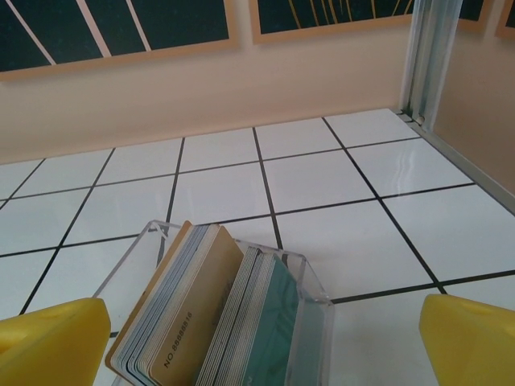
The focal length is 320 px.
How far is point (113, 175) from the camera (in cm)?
38.8
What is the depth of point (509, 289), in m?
0.208
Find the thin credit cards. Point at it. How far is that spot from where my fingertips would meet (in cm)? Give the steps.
Where the fingertips would meet: pixel (264, 313), depth ≈ 9.3 cm
Thin credit cards: pixel (189, 310), depth ≈ 14.5 cm
Ahead = object depth - fingertip depth = 14.5 - 9.3 = 5.2 cm
Right of the fingertips ≈ -3.3 cm
Down from the fingertips ≈ 1.7 cm
Straight-line distance = sqrt(ahead^2 + right^2 + down^2) = sqrt(5.2^2 + (-3.3)^2 + 1.7^2) = 6.4 cm
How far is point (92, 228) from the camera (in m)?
0.308
